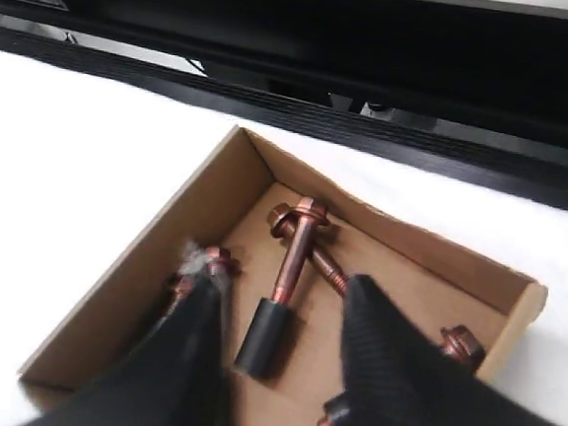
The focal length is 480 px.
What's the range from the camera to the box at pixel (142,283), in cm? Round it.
Its depth is about 23 centimeters.
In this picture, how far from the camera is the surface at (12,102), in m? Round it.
0.37 meters or so.
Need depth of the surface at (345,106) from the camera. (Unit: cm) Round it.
The camera is 31 centimeters from the surface at (345,106).
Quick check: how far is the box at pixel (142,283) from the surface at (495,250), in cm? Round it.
Approximately 17 centimeters.
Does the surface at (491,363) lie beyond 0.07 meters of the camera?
Yes
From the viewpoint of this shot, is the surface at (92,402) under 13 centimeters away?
Yes
